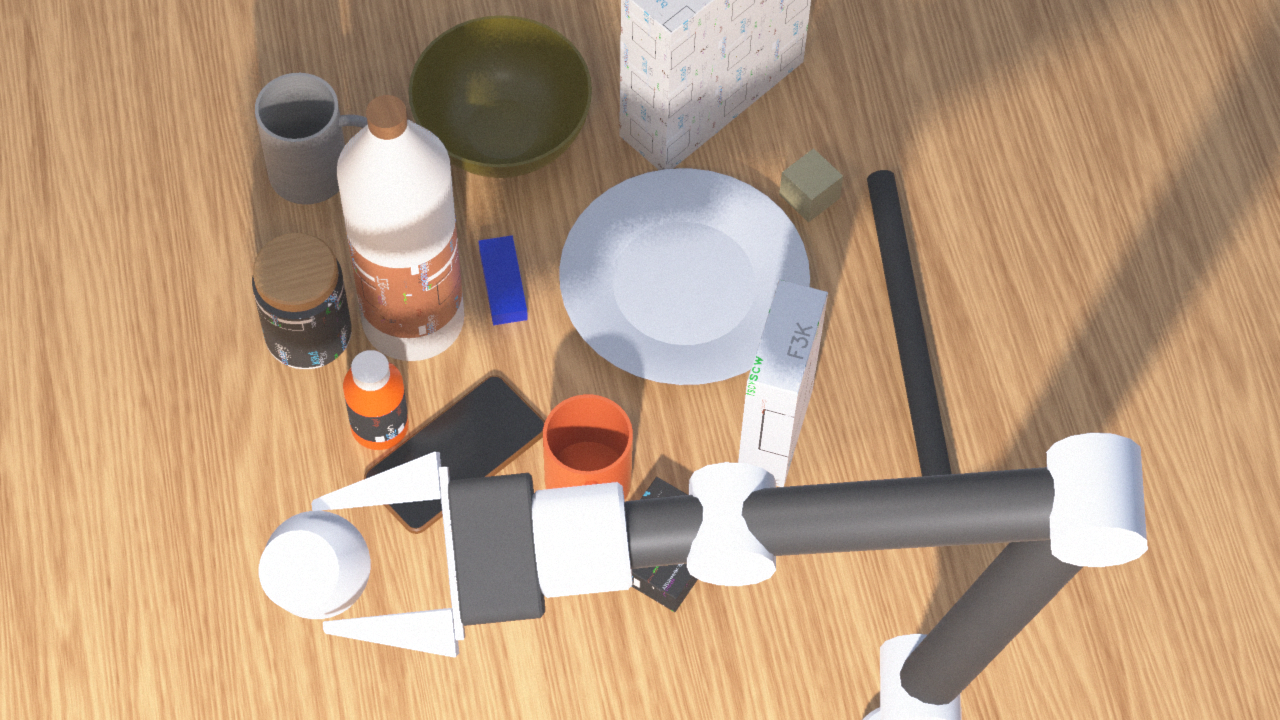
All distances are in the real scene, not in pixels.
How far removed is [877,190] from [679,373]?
24.9cm

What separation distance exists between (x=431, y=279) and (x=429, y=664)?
0.309 meters

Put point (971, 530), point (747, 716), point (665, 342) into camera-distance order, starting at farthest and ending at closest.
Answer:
point (665, 342)
point (747, 716)
point (971, 530)

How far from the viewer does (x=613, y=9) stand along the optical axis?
2.318m

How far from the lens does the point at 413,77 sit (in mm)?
2201

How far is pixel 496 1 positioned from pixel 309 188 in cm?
27.1

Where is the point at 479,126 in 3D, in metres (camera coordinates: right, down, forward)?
(-0.143, -0.208, 2.250)

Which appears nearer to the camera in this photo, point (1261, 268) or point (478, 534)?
point (478, 534)

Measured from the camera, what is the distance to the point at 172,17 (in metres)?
2.307

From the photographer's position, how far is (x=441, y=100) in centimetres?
224.4

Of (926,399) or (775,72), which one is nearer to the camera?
(926,399)

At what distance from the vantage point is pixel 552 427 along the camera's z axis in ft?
6.696

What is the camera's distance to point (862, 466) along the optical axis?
2.099 meters

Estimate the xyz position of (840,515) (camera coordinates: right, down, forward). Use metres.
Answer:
(0.128, 0.099, 1.611)

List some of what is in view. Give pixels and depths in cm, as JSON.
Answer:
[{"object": "jar", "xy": [301, 301], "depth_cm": 203.8}, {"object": "cube", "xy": [811, 185], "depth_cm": 218.5}]

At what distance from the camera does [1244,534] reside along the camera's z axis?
2.074 m

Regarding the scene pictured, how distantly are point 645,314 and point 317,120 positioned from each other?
1.114 ft

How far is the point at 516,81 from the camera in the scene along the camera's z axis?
2.266 m
